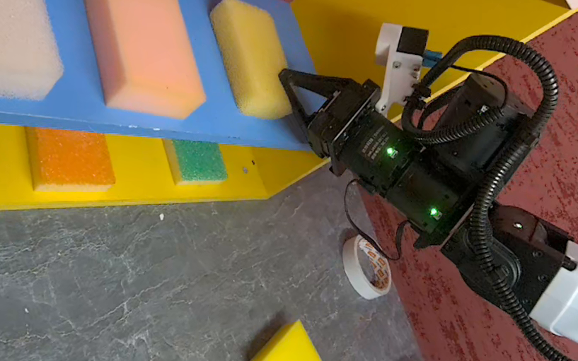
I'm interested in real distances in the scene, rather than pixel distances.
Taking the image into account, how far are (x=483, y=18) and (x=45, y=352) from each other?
1.594 feet

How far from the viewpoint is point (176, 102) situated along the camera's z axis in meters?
0.355

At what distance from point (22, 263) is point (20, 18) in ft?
0.655

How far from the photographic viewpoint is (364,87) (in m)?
0.420

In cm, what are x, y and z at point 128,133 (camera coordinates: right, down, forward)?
(-11.9, -3.3, 34.2)

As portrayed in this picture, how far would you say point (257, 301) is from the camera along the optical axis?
1.871 feet

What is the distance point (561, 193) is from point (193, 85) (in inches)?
24.27

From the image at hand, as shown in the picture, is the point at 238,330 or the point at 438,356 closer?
the point at 238,330

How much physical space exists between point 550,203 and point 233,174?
0.484 meters

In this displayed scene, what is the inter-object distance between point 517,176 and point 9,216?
711mm

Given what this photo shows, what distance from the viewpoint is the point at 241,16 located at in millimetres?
467

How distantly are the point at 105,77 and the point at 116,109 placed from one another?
23mm

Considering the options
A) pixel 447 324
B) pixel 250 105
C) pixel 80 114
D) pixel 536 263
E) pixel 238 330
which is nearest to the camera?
pixel 80 114

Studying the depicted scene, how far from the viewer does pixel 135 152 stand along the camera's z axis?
0.504 metres

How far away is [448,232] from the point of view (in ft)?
1.371

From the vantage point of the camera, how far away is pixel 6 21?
0.263 metres

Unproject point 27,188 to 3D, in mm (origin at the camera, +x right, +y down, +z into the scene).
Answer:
(-228, 7, 397)

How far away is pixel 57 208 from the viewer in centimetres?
42.5

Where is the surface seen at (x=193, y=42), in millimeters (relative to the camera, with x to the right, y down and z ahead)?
(-90, -120, 436)

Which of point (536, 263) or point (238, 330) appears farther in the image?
point (238, 330)

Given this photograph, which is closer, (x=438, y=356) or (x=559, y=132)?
(x=559, y=132)

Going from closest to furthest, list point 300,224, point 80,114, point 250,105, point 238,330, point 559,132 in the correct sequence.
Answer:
point 80,114, point 250,105, point 238,330, point 300,224, point 559,132

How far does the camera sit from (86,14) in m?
0.348
